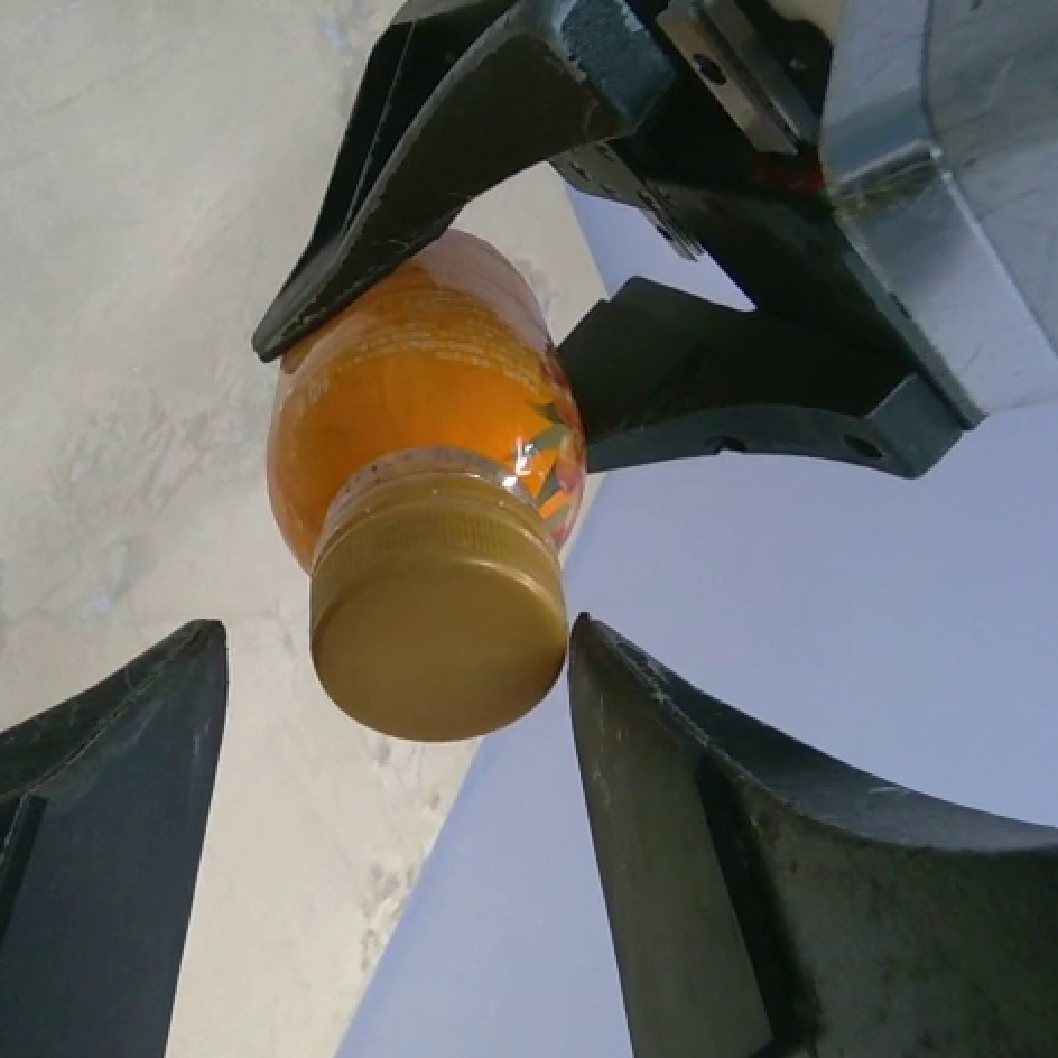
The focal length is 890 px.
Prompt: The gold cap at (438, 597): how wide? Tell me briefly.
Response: The width of the gold cap at (438, 597) is 3.7 cm.

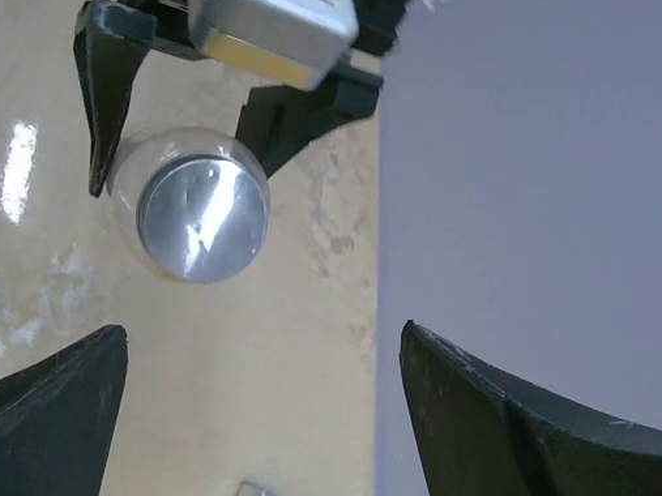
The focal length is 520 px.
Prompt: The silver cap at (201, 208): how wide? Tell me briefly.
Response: The width of the silver cap at (201, 208) is 5.3 cm.

